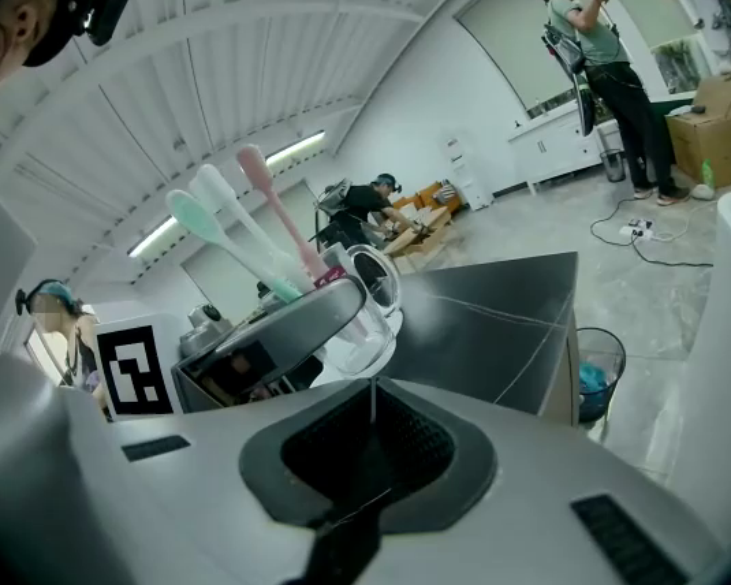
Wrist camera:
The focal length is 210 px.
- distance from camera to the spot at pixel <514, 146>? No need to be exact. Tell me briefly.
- From the viewpoint of this photo, the spot at pixel <514, 146> is 172 cm away.
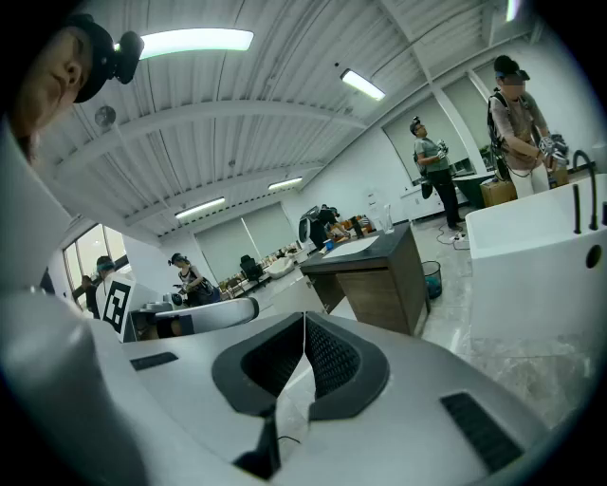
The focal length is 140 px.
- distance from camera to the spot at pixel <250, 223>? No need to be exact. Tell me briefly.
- From the viewpoint of this photo, the spot at pixel <250, 223> is 505 cm away.
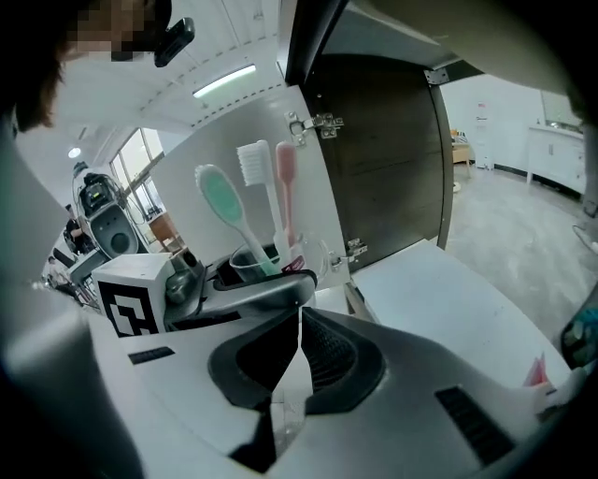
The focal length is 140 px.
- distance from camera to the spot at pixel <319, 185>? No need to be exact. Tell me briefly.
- From the viewpoint of this photo, the spot at pixel <319, 185> is 26 cm away.
